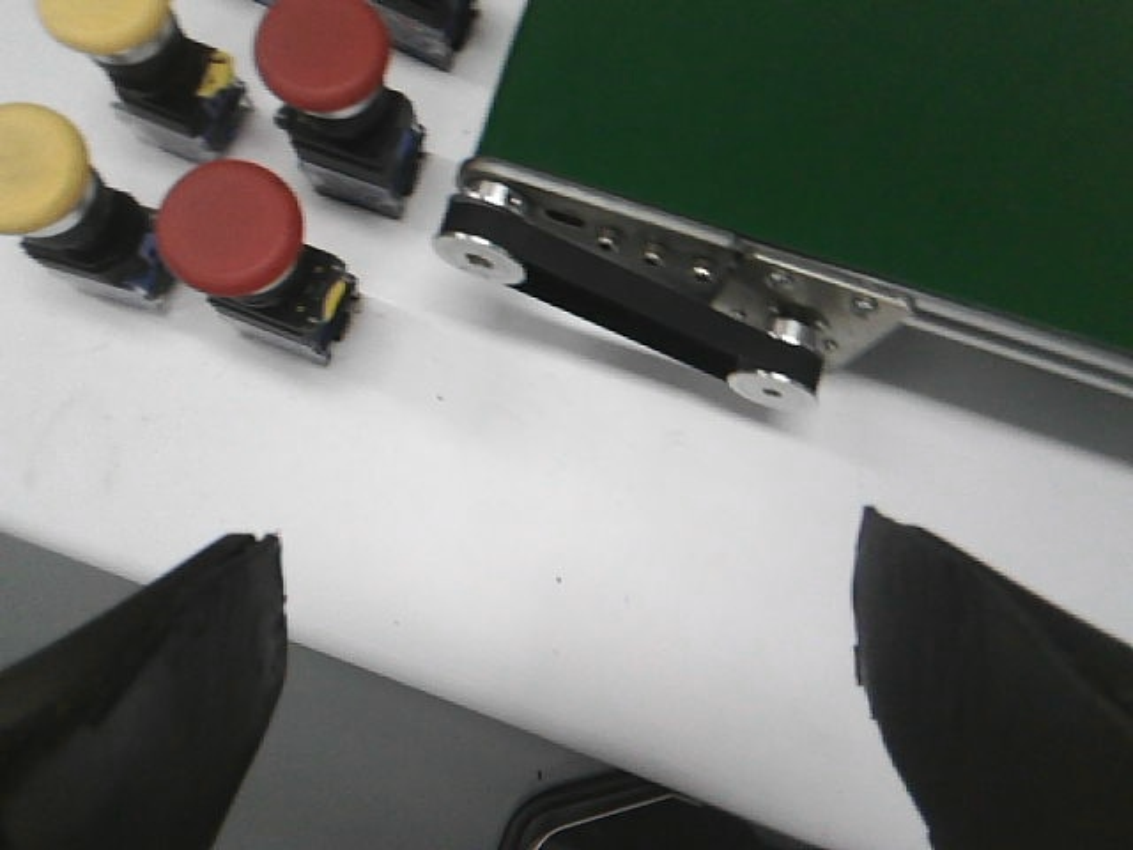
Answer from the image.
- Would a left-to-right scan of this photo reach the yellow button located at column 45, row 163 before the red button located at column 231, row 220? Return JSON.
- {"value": "yes"}
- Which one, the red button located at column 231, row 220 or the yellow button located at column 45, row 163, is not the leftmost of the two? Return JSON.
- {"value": "the red button"}
